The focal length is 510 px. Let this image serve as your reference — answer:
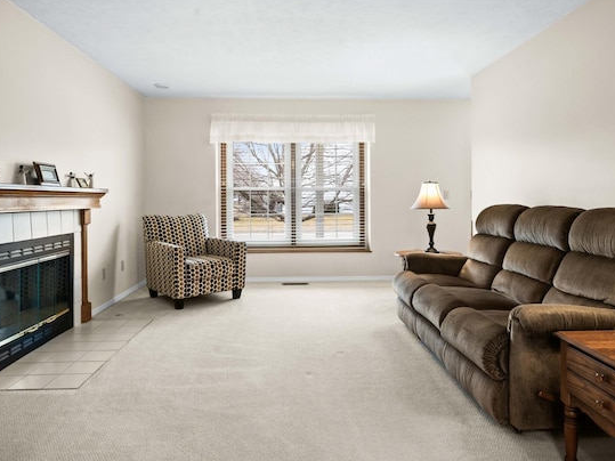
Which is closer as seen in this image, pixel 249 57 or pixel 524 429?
pixel 524 429

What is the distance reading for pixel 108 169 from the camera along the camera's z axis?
17.5 ft

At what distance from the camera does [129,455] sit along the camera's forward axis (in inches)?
83.3

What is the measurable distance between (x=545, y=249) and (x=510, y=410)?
134 centimetres

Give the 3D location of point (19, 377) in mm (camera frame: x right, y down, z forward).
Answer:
(-1747, 891, 3115)

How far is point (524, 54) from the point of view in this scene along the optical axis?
437cm

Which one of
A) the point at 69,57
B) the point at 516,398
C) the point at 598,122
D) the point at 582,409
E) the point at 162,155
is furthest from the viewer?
the point at 162,155

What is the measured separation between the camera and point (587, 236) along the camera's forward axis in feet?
9.28

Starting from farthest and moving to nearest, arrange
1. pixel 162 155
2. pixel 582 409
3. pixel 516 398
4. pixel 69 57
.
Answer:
pixel 162 155, pixel 69 57, pixel 516 398, pixel 582 409

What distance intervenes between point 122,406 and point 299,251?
428 centimetres

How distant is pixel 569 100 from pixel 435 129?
315 cm

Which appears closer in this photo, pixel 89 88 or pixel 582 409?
pixel 582 409

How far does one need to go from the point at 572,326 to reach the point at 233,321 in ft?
9.86

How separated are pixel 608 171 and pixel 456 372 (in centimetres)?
169

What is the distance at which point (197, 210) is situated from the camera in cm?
671

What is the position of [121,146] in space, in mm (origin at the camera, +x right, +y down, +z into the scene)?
(-2089, -943, 5746)

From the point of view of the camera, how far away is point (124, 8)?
11.8 ft

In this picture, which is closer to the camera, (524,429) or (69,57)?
(524,429)

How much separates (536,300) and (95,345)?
3097 mm

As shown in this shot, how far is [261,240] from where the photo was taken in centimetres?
692

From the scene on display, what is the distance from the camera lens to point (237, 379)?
3.05m

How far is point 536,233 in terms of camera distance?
11.1ft

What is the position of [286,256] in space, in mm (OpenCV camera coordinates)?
(-273, 341, 6784)
